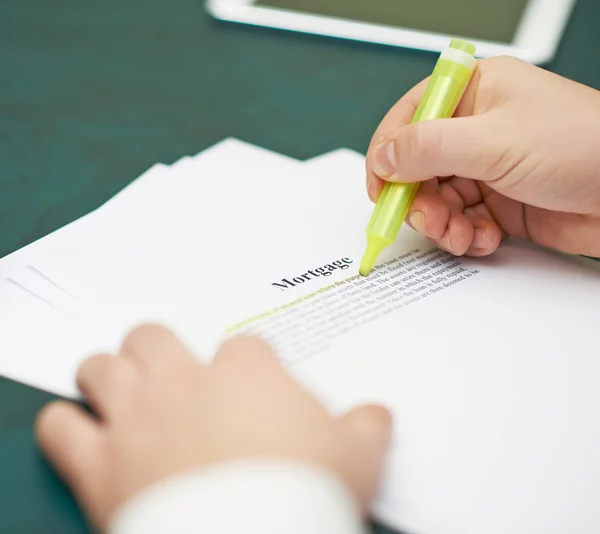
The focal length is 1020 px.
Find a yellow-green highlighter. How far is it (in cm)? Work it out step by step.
Pixel: (427, 109)
Edges: (363, 275), (465, 41)
Size in the image = √((465 − 363)² + (275 − 41)²) = 255 px
Actual size ≈ 11.3 cm
Distance from the camera = focal length × actual size ÷ size in the image = 1020 × 11.3 ÷ 255 = 45.2 cm
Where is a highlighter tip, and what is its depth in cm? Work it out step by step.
Pixel: (371, 254)
Edges: (361, 275), (379, 238)
Size in the image = √((379 − 361)² + (275 − 238)²) = 41 px
Actual size ≈ 1.8 cm
Distance from the camera = focal length × actual size ÷ size in the image = 1020 × 1.8 ÷ 41 = 44.8 cm
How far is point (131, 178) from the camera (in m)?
0.521
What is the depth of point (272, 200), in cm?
49.5
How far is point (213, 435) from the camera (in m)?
0.330
